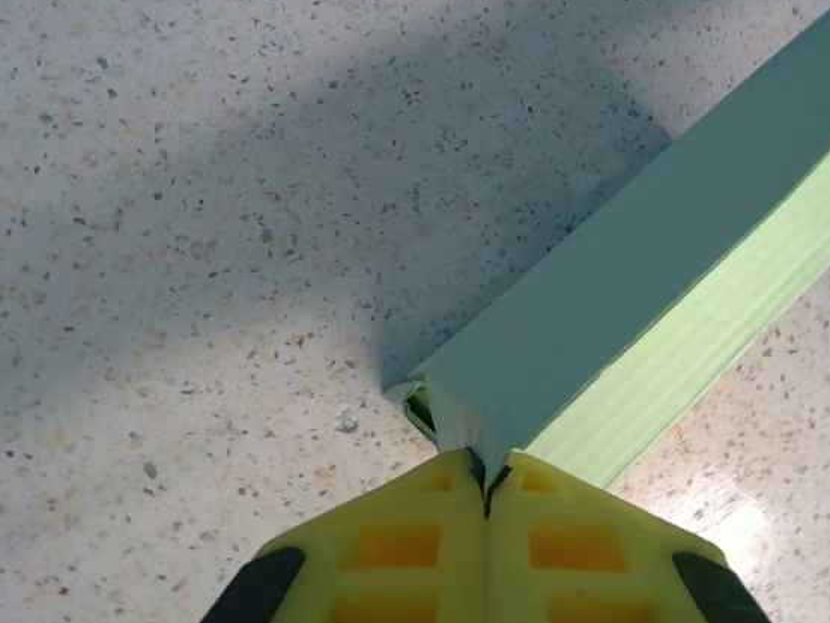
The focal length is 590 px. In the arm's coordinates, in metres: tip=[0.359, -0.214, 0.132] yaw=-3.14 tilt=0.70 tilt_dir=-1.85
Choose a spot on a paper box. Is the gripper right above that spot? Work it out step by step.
Paper box: at (677, 289)
Where the gripper would land: (413, 431)
Gap right in the image ≈ 0.041 m
Gap up in the image ≈ 0.034 m
Image right, in the arm's axes = (cos(yaw), sin(yaw)) = (cos(-3.14), sin(-3.14)) = (-1.000, -0.002)
Image up, in the arm's axes = (-sin(yaw), cos(yaw)) = (0.002, -1.000)
Move = gap right × image right + gap up × image up = 0.041 × (-1.000, -0.002) + 0.034 × (0.002, -1.000) = (-0.041, -0.034) m
Goal = tip + move = (0.359, -0.214) + (-0.041, -0.034) = (0.318, -0.248) m
Length of the move = √((-0.041)² + (-0.034)²) = 0.053 m
Lined up (within 0.02 m)? 0.053 ≥ 0.02, so no
